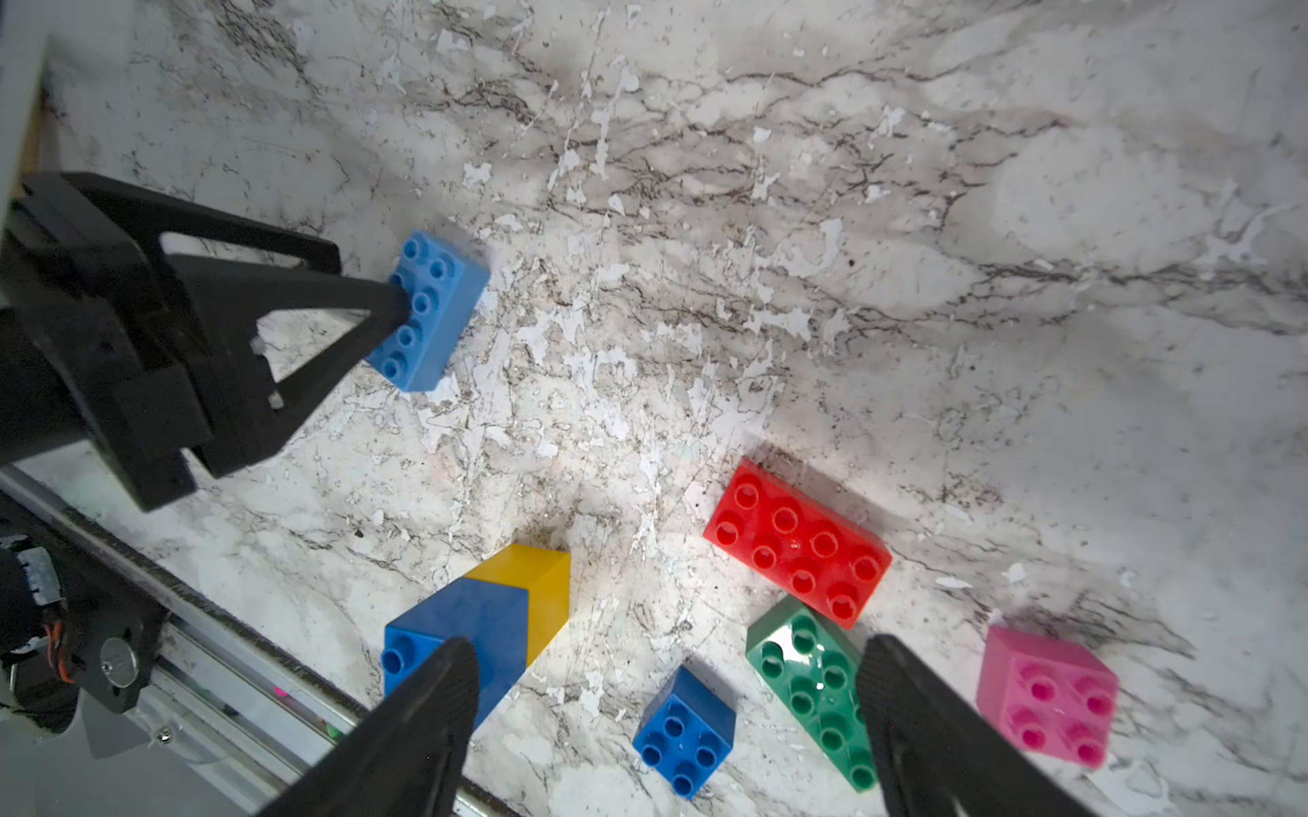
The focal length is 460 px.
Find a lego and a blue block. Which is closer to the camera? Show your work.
Lego: at (824, 559), depth ~ 17.4 cm
Blue block: at (443, 282), depth ~ 19.7 cm
Depths: 17.4 < 19.7
Answer: lego
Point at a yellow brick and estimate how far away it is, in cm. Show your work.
Location: (533, 568)
Endpoints: (506, 548), (561, 627)
Span in pixels = sqrt((561 - 506)**2 + (627 - 548)**2) = 96 px
Physical span ~ 4.2 cm
Distance from the camera = focal length * physical span / span in pixels = 460 * 4.2 / 96 = 20.1 cm
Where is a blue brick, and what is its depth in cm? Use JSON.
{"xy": [479, 611], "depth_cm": 16.4}
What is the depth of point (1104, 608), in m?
0.17
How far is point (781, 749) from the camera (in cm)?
20.0
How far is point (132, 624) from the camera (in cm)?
27.7
